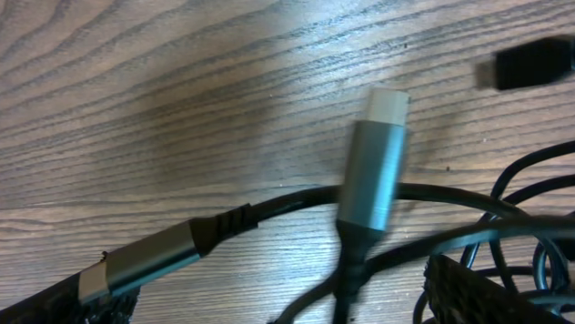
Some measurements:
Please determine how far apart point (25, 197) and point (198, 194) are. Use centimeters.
Around 11.4cm

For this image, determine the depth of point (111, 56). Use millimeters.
Around 165mm

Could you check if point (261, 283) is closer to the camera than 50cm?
Yes

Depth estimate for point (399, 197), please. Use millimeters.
Around 198mm

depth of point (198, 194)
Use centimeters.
Around 19.6cm

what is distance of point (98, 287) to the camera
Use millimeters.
Around 74mm

